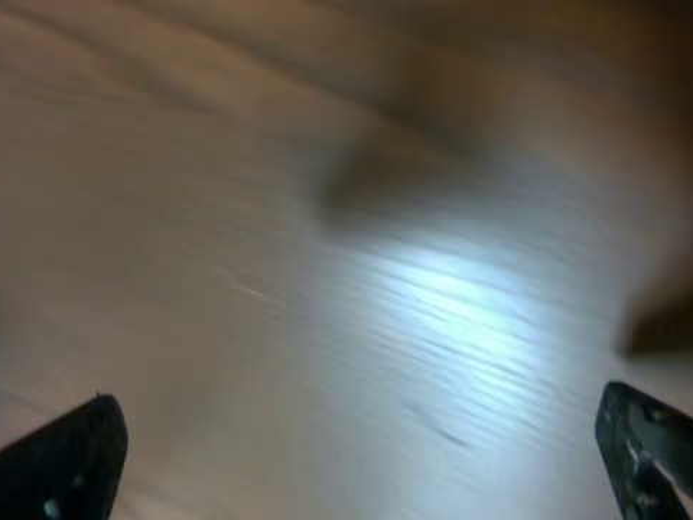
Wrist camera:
### Report the depth difference of the surface at (160, 409) with respect to the surface at (270, 87). I need it in m.
0.087

### Estimate the depth separation of the surface at (55, 117) relative to the surface at (124, 71). I need it in m.
0.022

### Work out how far the surface at (16, 64) is from the camera's viewpoint. I need it in m.
0.154

### The surface at (97, 94) is how far from the camera? I need it in m.
0.142

### Need depth of the surface at (543, 426) from the camera. I need it in m.
0.118

